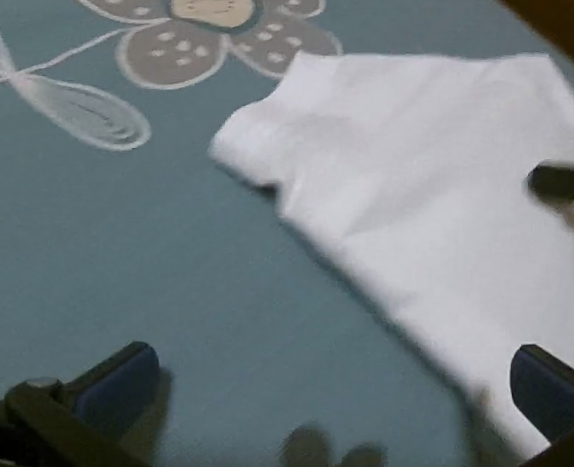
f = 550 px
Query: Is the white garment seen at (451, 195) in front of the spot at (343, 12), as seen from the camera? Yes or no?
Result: yes
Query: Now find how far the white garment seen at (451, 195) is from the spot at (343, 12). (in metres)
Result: 0.176
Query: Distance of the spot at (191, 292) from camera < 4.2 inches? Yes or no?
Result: no
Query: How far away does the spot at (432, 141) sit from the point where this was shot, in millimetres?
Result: 274
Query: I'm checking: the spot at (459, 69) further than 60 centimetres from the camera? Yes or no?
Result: no
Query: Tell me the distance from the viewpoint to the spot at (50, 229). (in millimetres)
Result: 197
